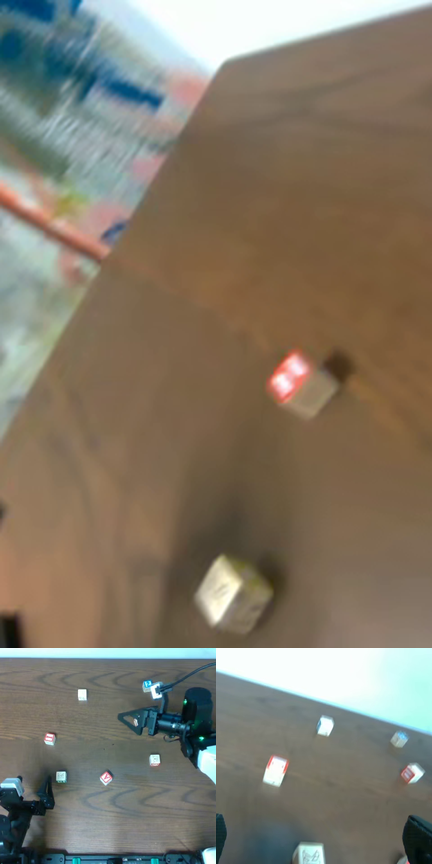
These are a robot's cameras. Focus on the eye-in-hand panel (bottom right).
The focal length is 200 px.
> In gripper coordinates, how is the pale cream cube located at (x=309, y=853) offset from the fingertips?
0.2 cm left / 12.8 cm down / 8.0 cm forward.
